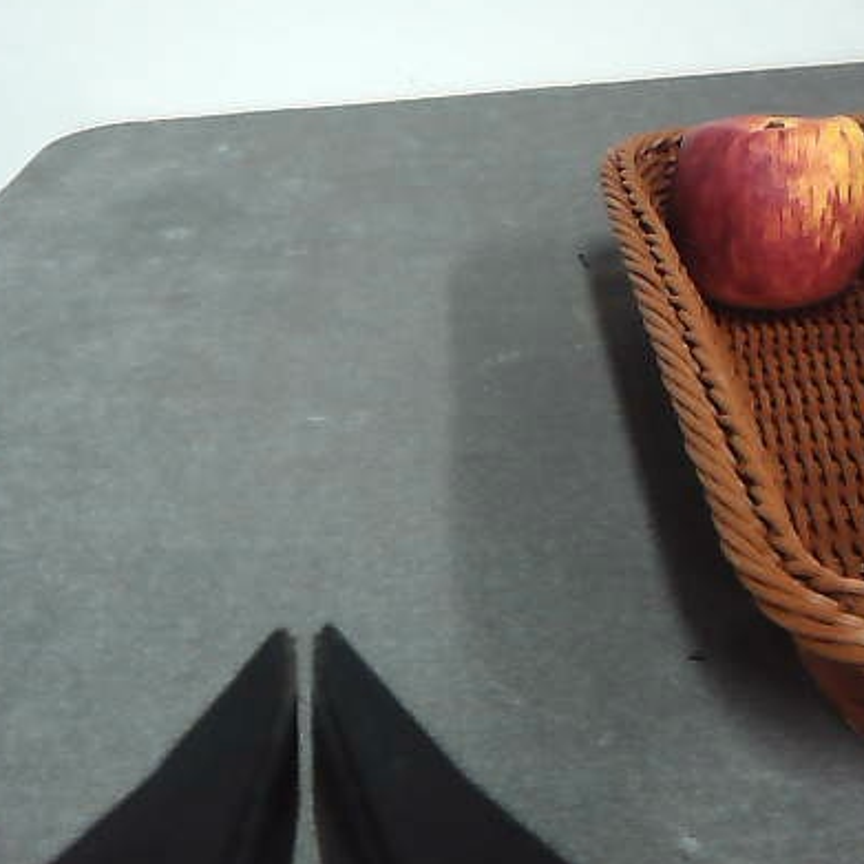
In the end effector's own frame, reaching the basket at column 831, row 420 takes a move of 0.166 metres right, 0.043 metres down and 0.196 metres forward.
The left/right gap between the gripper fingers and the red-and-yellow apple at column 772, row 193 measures 0.159 metres right.
